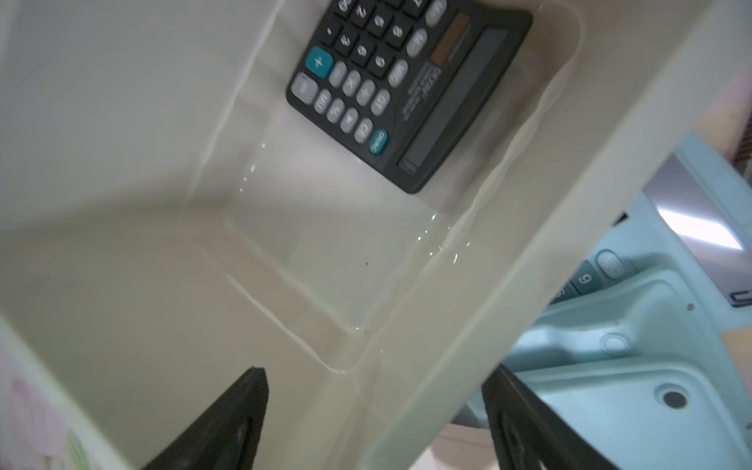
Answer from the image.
What lateral offset separates the black calculator seen at x=403, y=65 from the gripper's fingertips?

Right: 1.9 cm.

After a 30 cm push forward along its pointing axis, is the end effector still shy of the black calculator seen at x=403, y=65?
Options: No | Yes

No

